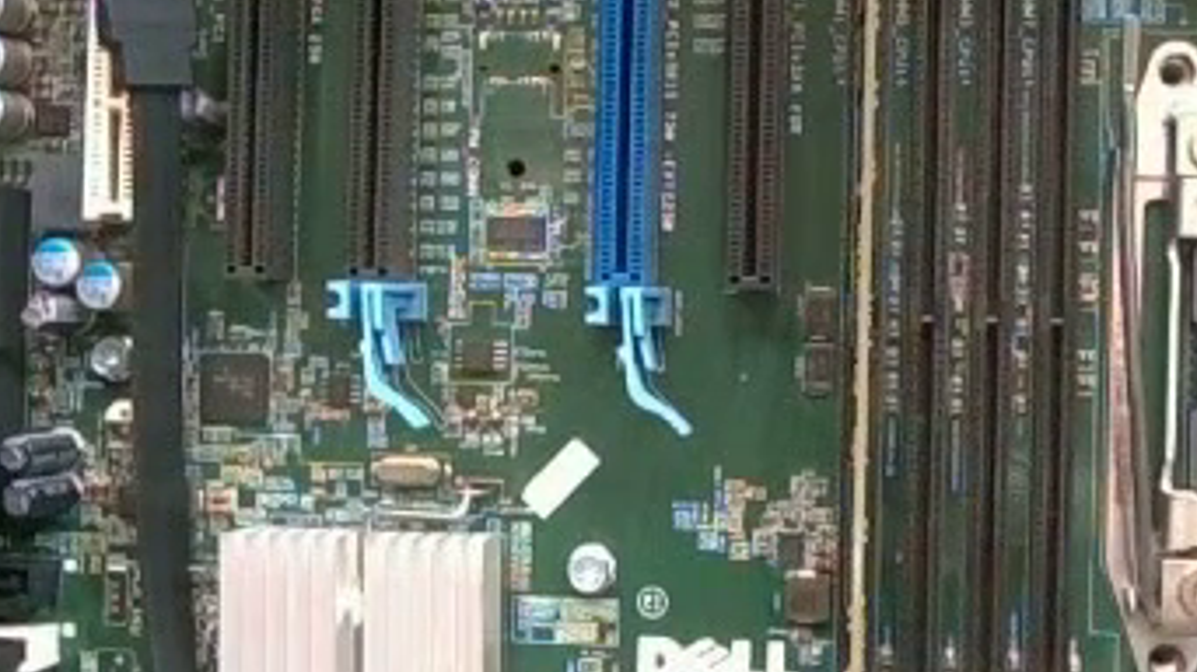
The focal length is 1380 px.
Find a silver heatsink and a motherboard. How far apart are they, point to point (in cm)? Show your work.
Silver heatsink: at (358, 638), depth ≈ 22.0 cm
Motherboard: at (918, 183), depth ≈ 22.1 cm
Offset across the image ≈ 11.5 cm
Depth offset = 22.1 - 22.0 = 0.1 cm
Distance = √(offset across the image² + depth offset²) = √(11.5² + 0.1²) = 11.5 cm
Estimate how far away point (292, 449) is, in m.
0.230
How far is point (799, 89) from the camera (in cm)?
22.5
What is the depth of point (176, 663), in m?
0.228
